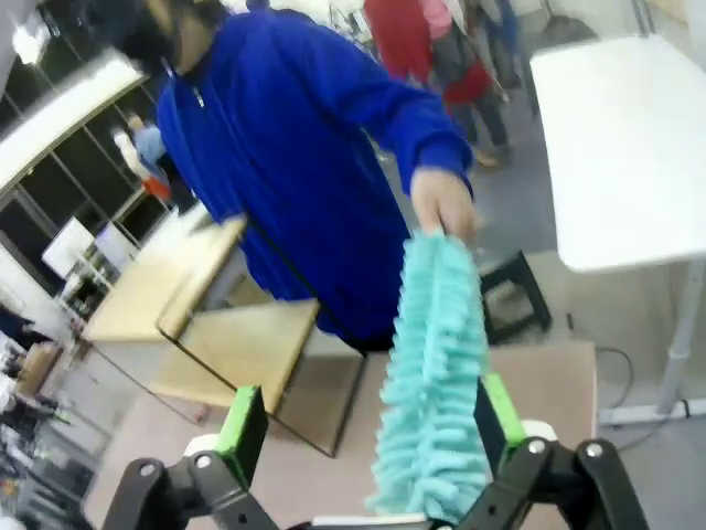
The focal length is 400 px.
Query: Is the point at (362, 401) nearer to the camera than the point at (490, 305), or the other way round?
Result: Looks like the point at (362, 401).
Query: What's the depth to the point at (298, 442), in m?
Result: The camera is 0.663 meters from the point at (298, 442).
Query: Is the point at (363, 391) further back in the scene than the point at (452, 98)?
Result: no
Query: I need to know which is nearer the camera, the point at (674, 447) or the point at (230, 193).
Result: The point at (230, 193) is in front.
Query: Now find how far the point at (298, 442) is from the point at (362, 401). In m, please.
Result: Looks like 0.140 meters.
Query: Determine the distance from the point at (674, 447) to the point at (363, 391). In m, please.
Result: The distance is about 1.017 meters.
